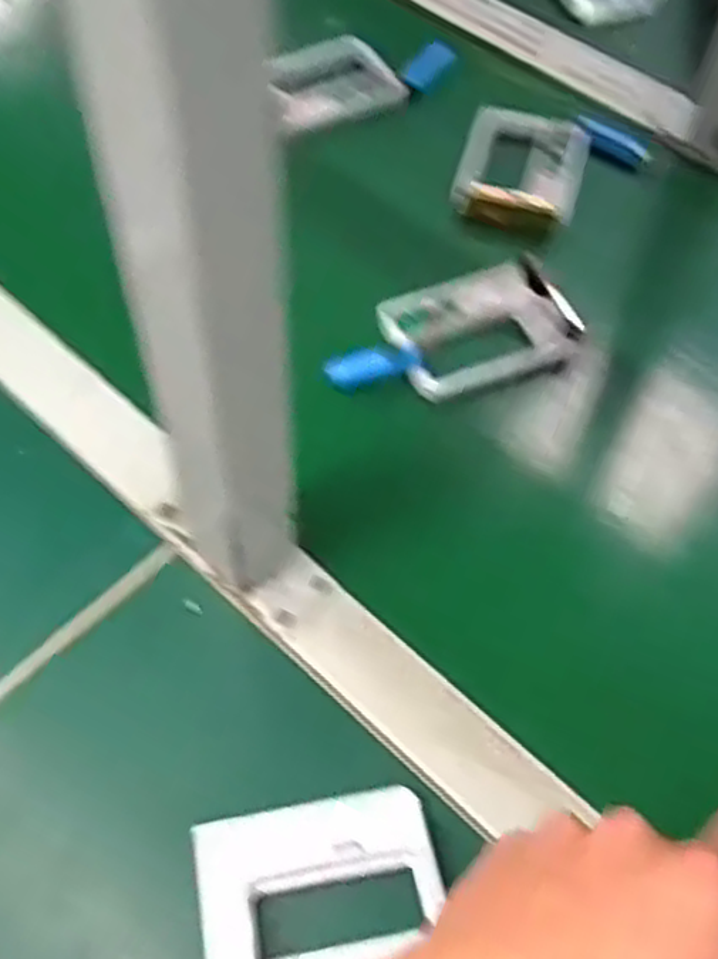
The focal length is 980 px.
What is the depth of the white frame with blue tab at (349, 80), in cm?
68.3
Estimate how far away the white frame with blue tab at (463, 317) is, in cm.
56.2
